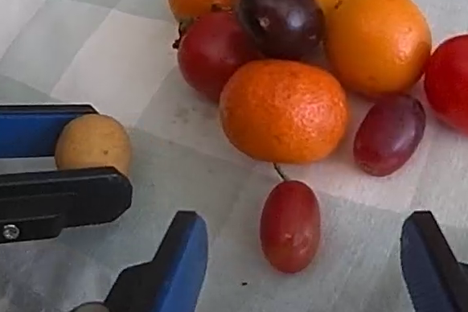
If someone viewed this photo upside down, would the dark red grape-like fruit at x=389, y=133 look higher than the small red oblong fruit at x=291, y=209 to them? no
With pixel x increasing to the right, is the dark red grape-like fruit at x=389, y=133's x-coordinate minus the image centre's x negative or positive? positive
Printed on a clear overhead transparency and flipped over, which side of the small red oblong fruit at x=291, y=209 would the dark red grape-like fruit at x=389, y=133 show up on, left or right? left
